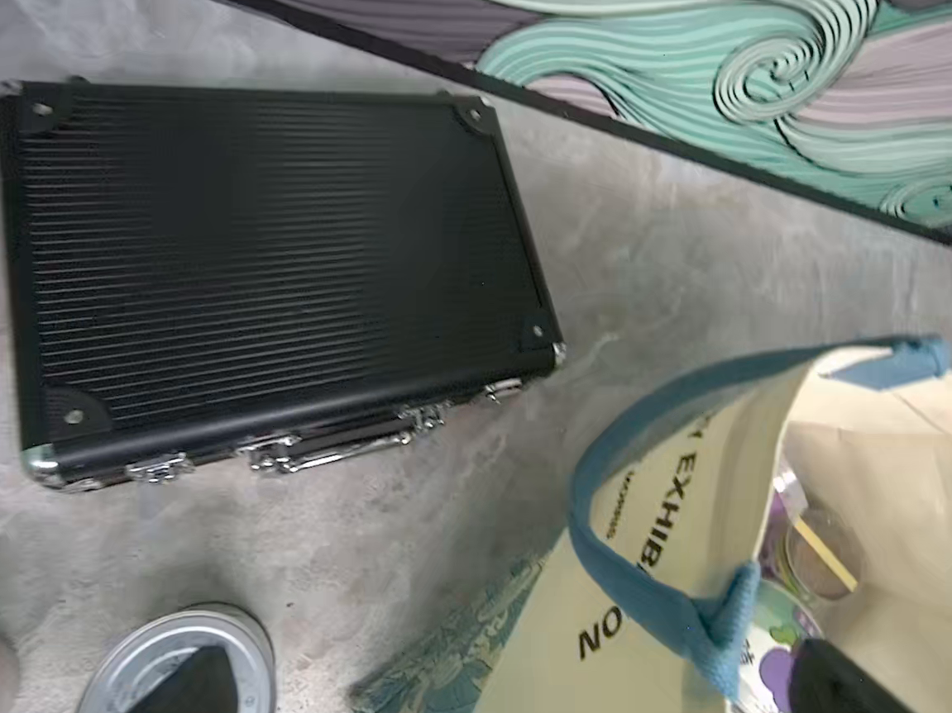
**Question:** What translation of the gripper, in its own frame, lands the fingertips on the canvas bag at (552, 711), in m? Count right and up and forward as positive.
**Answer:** [0.016, -0.140, 0.077]

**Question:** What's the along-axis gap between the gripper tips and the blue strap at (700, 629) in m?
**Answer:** 0.052

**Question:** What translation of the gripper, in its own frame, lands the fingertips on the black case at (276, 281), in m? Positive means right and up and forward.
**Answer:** [-0.134, -0.025, 0.236]

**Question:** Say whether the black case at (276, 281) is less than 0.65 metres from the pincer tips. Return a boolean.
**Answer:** True

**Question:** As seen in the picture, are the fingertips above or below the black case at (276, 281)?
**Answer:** Below

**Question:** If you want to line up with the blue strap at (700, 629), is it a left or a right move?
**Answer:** right

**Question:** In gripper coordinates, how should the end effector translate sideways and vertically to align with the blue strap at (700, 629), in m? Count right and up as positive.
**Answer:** [0.057, -0.060]

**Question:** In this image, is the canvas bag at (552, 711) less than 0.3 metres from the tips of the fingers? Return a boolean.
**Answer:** True

